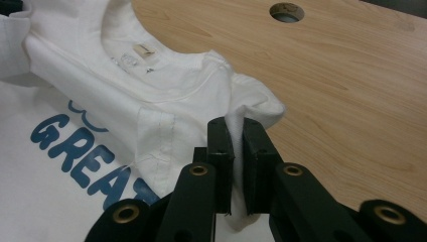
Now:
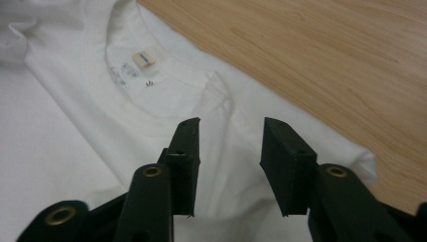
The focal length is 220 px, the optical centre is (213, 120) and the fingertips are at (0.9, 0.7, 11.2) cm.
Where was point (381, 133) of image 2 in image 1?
[332, 151]
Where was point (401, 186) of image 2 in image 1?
[347, 193]
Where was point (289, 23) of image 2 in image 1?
[258, 63]
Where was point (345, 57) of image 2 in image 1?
[304, 89]
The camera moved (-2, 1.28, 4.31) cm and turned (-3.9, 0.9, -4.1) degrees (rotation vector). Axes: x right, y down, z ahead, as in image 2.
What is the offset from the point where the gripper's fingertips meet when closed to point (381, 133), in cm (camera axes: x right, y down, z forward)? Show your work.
Same point in image 1: (332, 151)
Lens distortion: small
Without the rotation = (332, 151) rotated by (3.9, -0.9, 4.1) degrees = (325, 144)
Shift in x = 325 − 381 = -56 px
Pixels from centre = 325 − 213 = 112 px
Depth = (focal length × move right − pixels from centre × move ahead) / shift = (220 × (-2) − 112 × 4.31) / (-56) = (-440 − 482.72) / (-56) = -922.72 / (-56) = 16.5 cm
Right of the camera ≈ 12.8 cm
Down from the camera ≈ 1.0 cm
From the fingertips = (right, down, depth) − fingertips = (12.8, 1.0, 16.5) − (0.9, 0.7, 11.2) = (11.9, 0.3, 5.3) cm
Between the fingers? no
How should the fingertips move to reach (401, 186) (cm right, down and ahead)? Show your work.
Same point in image 1: (347, 193)
Lens distortion: small
Without the rotation = (347, 193) rotated by (3.9, -0.9, 4.1) degrees = (335, 185)
Shift in x = 335 − 401 = -66 px
Pixels from centre = 335 − 213 = 122 px
Depth = (focal length × move right − pixels from centre × move ahead) / shift = (220 × (-2) − 122 × 4.31) / (-66) = (-440 − 525.82) / (-66) = -965.82 / (-66) = 14.6 cm
Right of the camera = (x − centre x) × depth / focal length = (401 − 213) × 14.6 / 220 = 12.5 cm
Down from the camera = (y − centre y) × depth / focal length = (186 − 120) × 14.6 / 220 = 4.4 cm
From the fingertips = (right, down, depth) − fingertips = (12.5, 4.4, 14.6) − (0.9, 0.7, 11.2) = (11.6, 3.7, 3.4) cm
Between the fingers? no
